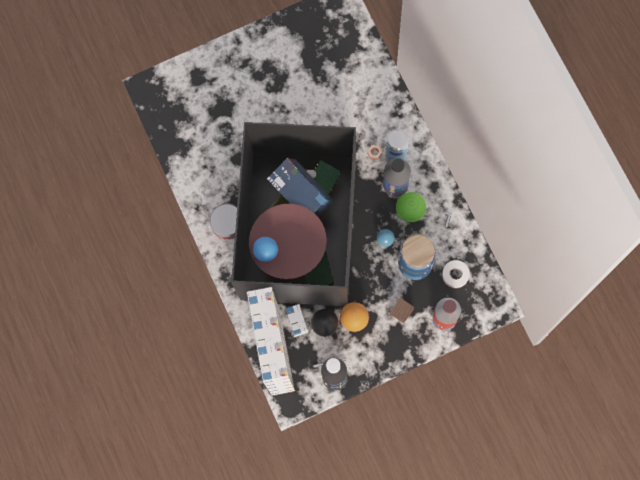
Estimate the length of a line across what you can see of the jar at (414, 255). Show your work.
Actual span: about 7.8 cm
Edges: (400, 252), (433, 261)
Span in the image = sqrt((433 - 400)^2 + (261 - 252)^2) = 34 px
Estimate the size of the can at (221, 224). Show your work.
Actual span: about 8.4 cm
Edges: (221, 238), (223, 204)
Span in the image = sqrt((223 - 221)^2 + (238 - 204)^2) = 34 px
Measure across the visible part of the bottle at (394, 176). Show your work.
Actual span: about 5.9 cm
Edges: (384, 176), (409, 178)
Span in the image = sqrt((409 - 384)^2 + (178 - 176)^2) = 25 px
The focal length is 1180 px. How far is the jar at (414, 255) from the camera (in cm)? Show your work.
Distance = focal length * actual span / span in the image = 1180 * 7.8 / 34 = 270.7 cm
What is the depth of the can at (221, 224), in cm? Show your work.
Distance = focal length * actual span / span in the image = 1180 * 8.4 / 34 = 291.5 cm
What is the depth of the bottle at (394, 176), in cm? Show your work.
Distance = focal length * actual span / span in the image = 1180 * 5.9 / 25 = 278.5 cm
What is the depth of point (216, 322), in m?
3.779
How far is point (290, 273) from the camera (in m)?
2.715
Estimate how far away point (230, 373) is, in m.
3.739
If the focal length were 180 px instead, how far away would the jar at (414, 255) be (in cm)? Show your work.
Distance = focal length * actual span / span in the image = 180 * 7.8 / 34 = 41.3 cm
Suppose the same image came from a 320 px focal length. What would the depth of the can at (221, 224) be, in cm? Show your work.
Distance = focal length * actual span / span in the image = 320 * 8.4 / 34 = 79.1 cm
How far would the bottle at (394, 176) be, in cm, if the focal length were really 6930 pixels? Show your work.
Distance = focal length * actual span / span in the image = 6930 * 5.9 / 25 = 1635.5 cm
